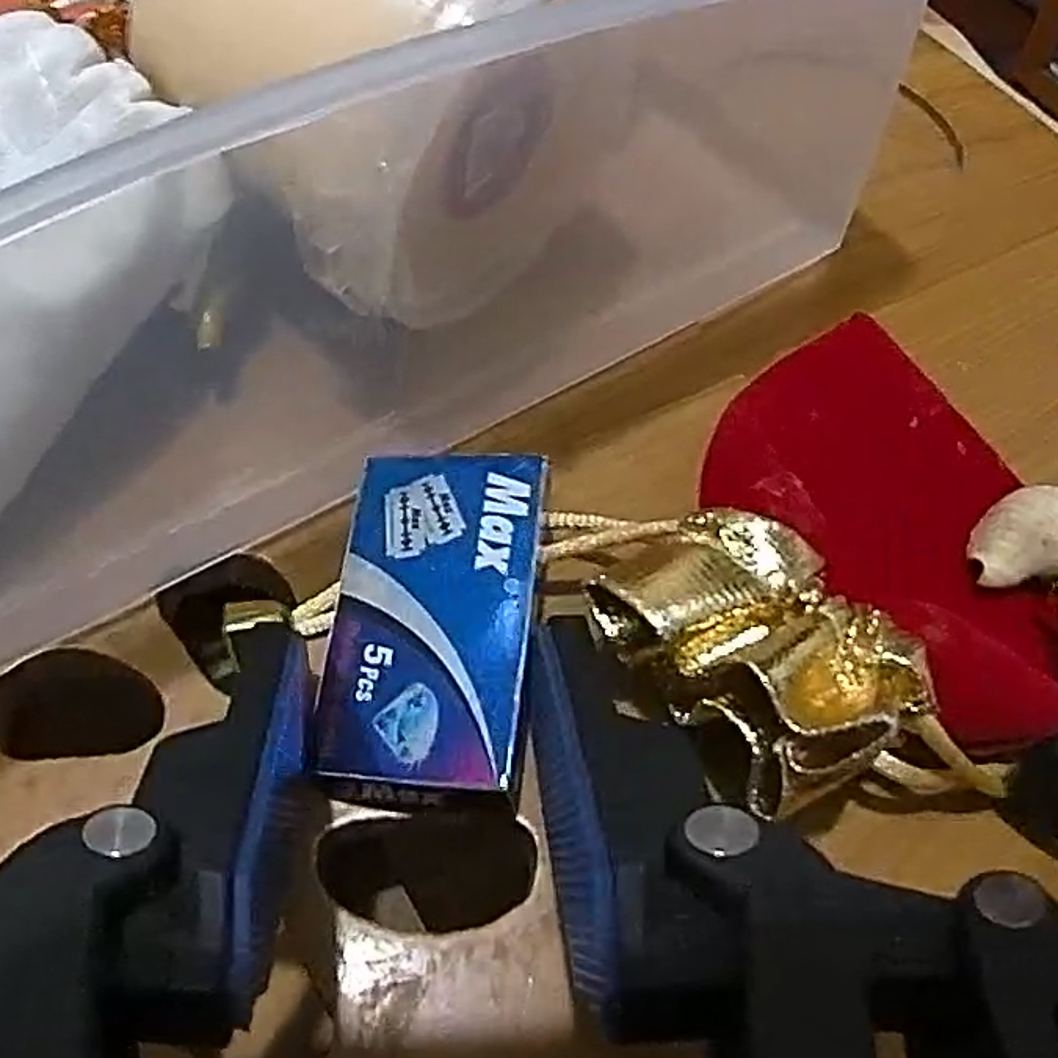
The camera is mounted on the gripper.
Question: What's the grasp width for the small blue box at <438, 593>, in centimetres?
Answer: about 2.5 centimetres

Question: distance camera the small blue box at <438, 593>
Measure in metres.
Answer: about 0.121 metres

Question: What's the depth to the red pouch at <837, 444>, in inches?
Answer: about 5.7 inches

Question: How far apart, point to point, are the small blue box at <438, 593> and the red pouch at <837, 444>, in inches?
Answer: about 2.8 inches

